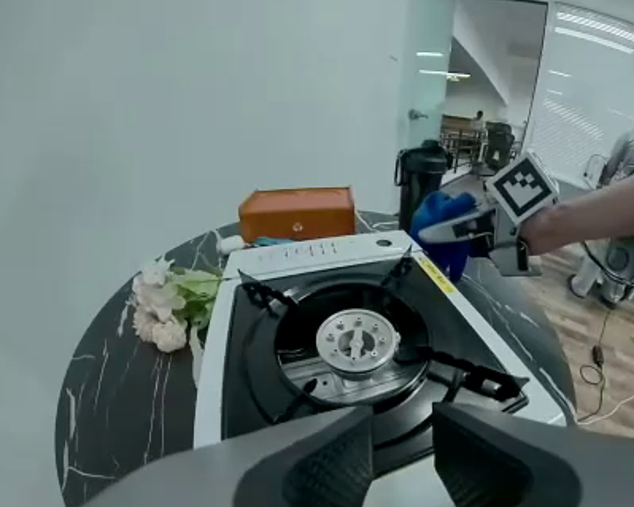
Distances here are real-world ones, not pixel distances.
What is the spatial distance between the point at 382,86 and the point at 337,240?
1578 mm

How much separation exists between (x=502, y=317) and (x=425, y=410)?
9.62 inches

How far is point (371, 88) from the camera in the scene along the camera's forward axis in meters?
1.365

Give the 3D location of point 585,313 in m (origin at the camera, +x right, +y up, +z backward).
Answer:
(1.798, -0.378, -0.932)

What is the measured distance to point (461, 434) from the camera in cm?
6.1

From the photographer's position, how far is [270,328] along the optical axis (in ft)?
0.716

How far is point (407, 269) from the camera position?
271 mm

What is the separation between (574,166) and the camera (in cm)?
119.2

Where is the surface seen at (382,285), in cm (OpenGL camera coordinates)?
(6.9, -3.4, -25.0)

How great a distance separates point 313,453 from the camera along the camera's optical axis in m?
0.062

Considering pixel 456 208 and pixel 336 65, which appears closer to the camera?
pixel 456 208

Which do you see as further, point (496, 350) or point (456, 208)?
point (456, 208)

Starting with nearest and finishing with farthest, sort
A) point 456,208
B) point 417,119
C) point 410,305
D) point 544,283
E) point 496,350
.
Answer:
point 496,350, point 410,305, point 456,208, point 544,283, point 417,119

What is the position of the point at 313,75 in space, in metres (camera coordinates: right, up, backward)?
(-0.065, 0.865, -1.083)

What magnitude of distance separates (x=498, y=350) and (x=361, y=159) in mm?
1541

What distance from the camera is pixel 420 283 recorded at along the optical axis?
24.6 centimetres

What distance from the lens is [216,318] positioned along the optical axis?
0.236m

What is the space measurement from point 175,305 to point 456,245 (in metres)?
0.391

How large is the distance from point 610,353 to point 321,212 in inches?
71.41

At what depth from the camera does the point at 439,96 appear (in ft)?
6.083

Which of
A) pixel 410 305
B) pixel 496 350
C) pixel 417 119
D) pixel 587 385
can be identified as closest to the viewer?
pixel 496 350

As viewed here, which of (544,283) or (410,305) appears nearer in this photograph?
(410,305)

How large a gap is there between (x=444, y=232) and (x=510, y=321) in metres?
0.170
